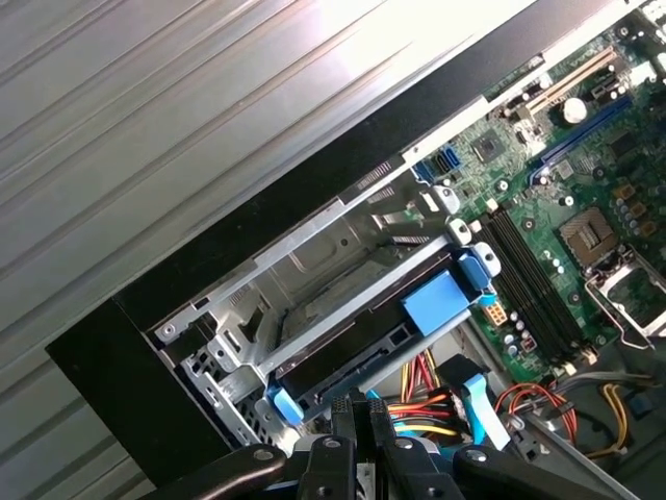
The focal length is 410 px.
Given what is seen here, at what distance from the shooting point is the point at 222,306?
20.1cm

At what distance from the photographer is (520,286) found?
0.332 meters

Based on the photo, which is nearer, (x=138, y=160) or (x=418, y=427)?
(x=418, y=427)

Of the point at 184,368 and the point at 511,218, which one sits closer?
the point at 184,368

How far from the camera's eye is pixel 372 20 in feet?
1.103

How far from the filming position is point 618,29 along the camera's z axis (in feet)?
1.097

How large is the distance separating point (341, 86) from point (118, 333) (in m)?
0.261

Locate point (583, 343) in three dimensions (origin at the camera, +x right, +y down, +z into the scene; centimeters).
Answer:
(20.4, 7.1, 33.2)

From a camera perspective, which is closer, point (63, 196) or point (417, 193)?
point (417, 193)

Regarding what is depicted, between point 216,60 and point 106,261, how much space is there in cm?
18.4

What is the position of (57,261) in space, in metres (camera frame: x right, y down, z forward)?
(-0.220, 0.005, 0.326)

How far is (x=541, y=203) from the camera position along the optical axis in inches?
13.22

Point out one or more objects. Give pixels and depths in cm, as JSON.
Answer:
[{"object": "disk", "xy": [354, 349], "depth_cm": 19.1}]

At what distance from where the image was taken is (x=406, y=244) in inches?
11.25

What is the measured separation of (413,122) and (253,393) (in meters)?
0.139

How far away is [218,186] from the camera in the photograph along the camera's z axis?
33.3cm

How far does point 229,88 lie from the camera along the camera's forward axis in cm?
33.0

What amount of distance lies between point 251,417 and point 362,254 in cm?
18.3
